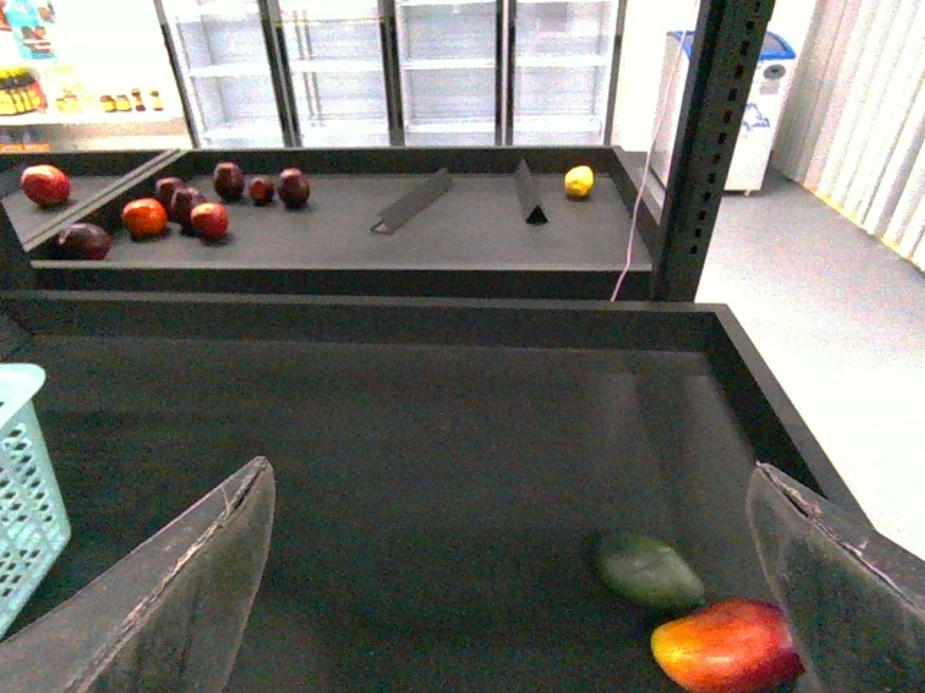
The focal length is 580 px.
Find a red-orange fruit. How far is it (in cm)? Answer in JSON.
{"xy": [727, 644], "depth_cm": 42.9}
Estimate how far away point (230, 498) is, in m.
0.084
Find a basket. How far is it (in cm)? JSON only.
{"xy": [26, 490], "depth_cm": 50.2}
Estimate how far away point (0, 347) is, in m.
0.848
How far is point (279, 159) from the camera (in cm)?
153.4
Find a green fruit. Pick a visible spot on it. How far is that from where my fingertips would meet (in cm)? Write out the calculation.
Where the fingertips would meet: pixel (507, 482), depth: about 10.0 cm
Green fruit: pixel (649, 569), depth: about 48.8 cm
Ahead = object depth - fingertip depth = 48.8 - 10.0 = 38.8 cm
Right of the fingertips: about 15.1 cm
Down from the fingertips: about 16.2 cm
Straight-line distance = sqrt(ahead^2 + right^2 + down^2) = sqrt(38.8^2 + 15.1^2 + 16.2^2) = 44.7 cm
